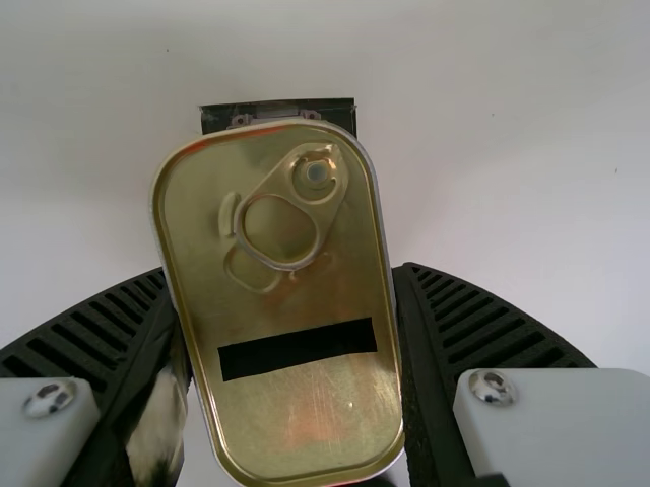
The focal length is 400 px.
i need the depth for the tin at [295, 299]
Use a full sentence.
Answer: The tin at [295, 299] has a depth from the camera of 0.102 metres.
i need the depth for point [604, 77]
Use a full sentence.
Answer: Point [604, 77] has a depth from the camera of 0.196 metres.
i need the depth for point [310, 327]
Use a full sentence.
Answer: Point [310, 327] has a depth from the camera of 0.103 metres.
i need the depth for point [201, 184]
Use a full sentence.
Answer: Point [201, 184] has a depth from the camera of 0.096 metres.
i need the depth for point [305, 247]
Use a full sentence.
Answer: Point [305, 247] has a depth from the camera of 0.100 metres.
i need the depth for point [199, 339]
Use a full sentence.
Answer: Point [199, 339] has a depth from the camera of 0.101 metres.
